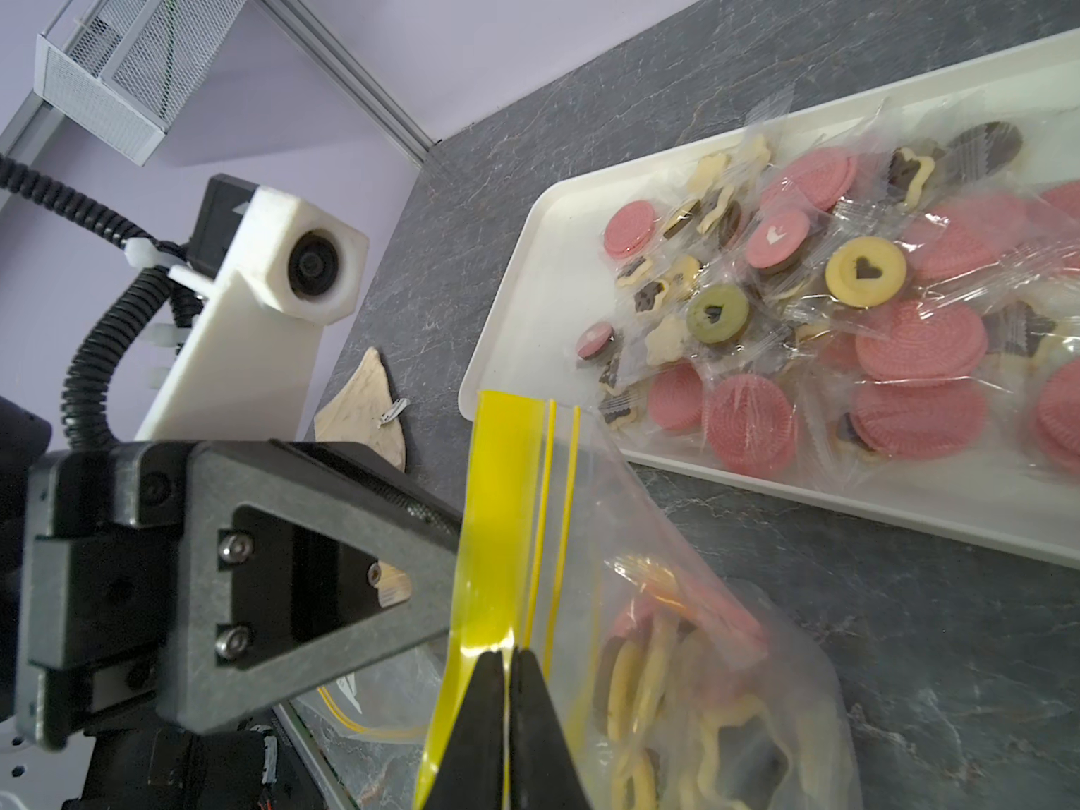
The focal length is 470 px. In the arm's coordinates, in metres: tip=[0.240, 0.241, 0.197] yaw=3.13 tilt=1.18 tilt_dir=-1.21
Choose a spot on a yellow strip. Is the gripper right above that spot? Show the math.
Yellow strip: pixel (499, 597)
Where the gripper would land: (502, 681)
Offset right in the image: about 0.003 m
Offset up in the image: about 0.014 m
Image right, in the arm's axes = (cos(yaw), sin(yaw)) = (cos(3.13), sin(3.13)) = (-1.000, 0.012)
Image up, in the arm's axes = (-sin(yaw), cos(yaw)) = (-0.012, -1.000)
Move = offset right * image right + offset up * image up = 0.003 * (-1.000, 0.012) + 0.014 * (-0.012, -1.000) = (-0.003, -0.014) m
Goal = tip + move = (0.240, 0.241) + (-0.003, -0.014) = (0.237, 0.227) m
Length of the move = sqrt((-0.003)^2 + (-0.014)^2) = 0.014 m
Lined up (within 0.02 m)? 0.014 < 0.02, so yes
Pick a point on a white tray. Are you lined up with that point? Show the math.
White tray: pixel (1058, 68)
Where the gripper would land: (502, 681)
Offset right in the image: about 0.198 m
Offset up in the image: about 0.242 m
Image right, in the arm's axes = (cos(yaw), sin(yaw)) = (cos(3.13), sin(3.13)) = (-1.000, 0.012)
Image up, in the arm's axes = (-sin(yaw), cos(yaw)) = (-0.012, -1.000)
Move = offset right * image right + offset up * image up = 0.198 * (-1.000, 0.012) + 0.242 * (-0.012, -1.000) = (-0.201, -0.240) m
Goal = tip + move = (0.240, 0.241) + (-0.201, -0.240) = (0.039, 0.001) m
Length of the move = sqrt((-0.201)^2 + (-0.240)^2) = 0.313 m
Lined up (within 0.02 m)? 0.313 >= 0.02, so no
